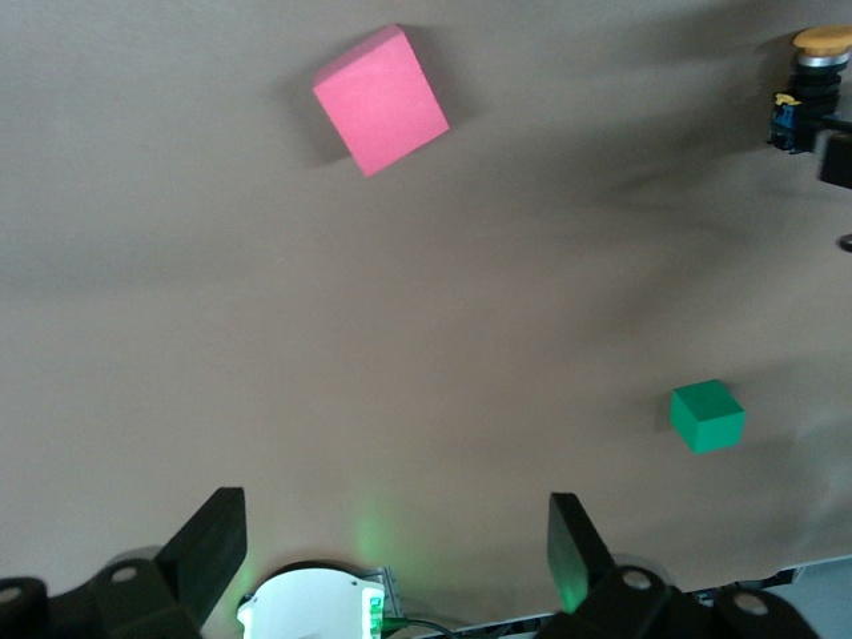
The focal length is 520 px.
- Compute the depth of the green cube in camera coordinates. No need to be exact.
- Approx. 51 centimetres
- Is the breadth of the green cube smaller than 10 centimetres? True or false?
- True
